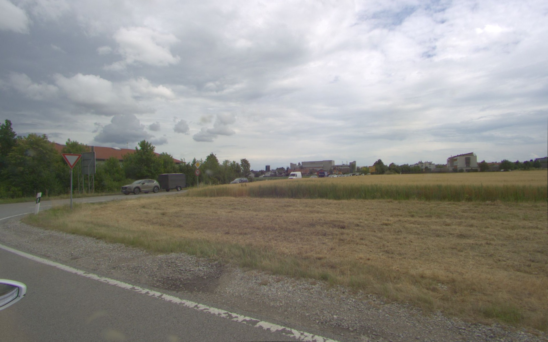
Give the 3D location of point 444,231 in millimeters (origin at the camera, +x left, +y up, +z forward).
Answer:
(-4786, -1508, 7894)

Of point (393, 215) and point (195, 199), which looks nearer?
point (393, 215)

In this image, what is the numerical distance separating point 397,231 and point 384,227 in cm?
49

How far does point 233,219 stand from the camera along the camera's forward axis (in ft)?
35.0

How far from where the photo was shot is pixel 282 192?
67.1 ft

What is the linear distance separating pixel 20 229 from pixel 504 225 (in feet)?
49.1

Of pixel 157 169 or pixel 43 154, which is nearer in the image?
pixel 43 154

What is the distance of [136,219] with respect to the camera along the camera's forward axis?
10.6 m

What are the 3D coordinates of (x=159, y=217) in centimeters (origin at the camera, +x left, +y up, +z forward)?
(455, -156, 1106)

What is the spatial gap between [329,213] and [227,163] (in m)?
69.3

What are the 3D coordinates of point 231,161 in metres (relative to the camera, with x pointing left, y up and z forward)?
(11.47, 3.66, 73.98)

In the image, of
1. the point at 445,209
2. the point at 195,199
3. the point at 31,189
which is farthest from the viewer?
the point at 31,189

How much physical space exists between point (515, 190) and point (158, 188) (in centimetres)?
3352

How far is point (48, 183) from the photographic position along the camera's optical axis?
32.9m

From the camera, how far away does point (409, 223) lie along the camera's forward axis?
9458 millimetres

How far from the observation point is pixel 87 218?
10891mm

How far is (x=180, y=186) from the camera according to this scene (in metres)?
37.6

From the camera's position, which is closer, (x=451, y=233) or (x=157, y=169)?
(x=451, y=233)

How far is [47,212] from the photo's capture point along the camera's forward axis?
40.5 feet

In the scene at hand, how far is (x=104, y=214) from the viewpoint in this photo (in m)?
12.5

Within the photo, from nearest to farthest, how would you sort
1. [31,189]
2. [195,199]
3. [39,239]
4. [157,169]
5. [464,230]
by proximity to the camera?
[39,239] → [464,230] → [195,199] → [31,189] → [157,169]

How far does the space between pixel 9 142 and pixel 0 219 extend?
112 feet

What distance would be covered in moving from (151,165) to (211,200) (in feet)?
109
